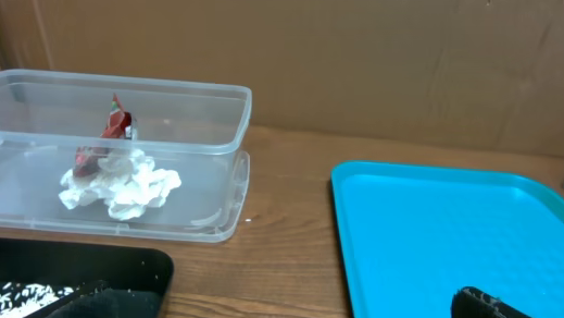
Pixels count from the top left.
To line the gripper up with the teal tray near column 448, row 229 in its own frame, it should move 0.188 m right and 0.163 m down.
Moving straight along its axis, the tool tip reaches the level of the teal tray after 0.271 m.
